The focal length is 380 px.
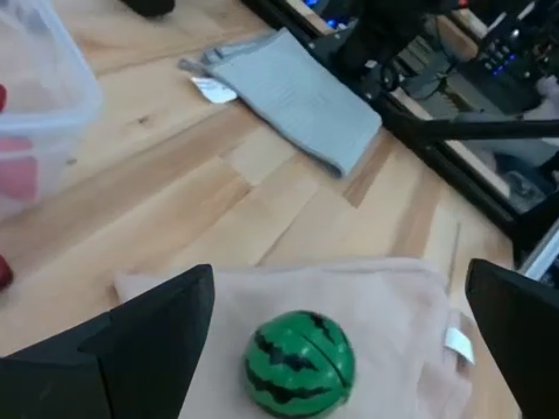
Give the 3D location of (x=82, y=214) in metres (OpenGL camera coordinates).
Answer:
(-0.120, -0.003, -0.238)

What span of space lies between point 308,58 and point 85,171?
355 millimetres

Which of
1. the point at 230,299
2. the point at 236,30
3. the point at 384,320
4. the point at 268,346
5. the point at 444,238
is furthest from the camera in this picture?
the point at 236,30

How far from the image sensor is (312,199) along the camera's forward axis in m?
0.363

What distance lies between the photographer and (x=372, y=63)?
0.529 metres

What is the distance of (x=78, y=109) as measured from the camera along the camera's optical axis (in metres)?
0.175

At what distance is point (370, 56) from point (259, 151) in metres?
0.265

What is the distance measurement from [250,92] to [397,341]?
0.282 m

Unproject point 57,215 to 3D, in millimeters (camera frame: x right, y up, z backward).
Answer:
(-130, -4, -229)

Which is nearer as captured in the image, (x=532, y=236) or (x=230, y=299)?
(x=230, y=299)

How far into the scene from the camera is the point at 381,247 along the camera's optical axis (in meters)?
0.374

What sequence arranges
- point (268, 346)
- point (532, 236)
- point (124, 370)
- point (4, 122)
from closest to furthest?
point (124, 370) → point (4, 122) → point (268, 346) → point (532, 236)

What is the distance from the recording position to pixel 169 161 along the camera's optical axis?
11.83 inches

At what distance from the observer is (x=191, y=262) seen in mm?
256

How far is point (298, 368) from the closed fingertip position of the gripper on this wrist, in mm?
97

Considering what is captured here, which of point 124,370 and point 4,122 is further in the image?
point 4,122

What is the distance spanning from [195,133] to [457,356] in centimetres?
30.5

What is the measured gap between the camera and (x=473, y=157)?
650 mm

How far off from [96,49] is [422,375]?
1.254ft

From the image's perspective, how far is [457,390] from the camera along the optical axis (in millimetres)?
292

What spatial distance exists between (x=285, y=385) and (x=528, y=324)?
133 mm

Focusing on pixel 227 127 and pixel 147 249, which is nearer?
pixel 147 249

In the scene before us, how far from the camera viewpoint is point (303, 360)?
0.615 feet

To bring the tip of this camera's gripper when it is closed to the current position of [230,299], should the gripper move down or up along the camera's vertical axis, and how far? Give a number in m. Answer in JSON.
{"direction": "down", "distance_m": 0.036}

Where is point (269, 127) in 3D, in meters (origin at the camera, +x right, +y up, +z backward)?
(-0.010, 0.086, -0.398)

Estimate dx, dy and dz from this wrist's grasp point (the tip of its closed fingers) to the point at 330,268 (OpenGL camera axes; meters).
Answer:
(0.024, -0.028, -0.196)

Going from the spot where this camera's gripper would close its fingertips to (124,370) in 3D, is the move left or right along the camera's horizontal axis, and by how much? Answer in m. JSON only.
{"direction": "left", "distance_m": 0.044}
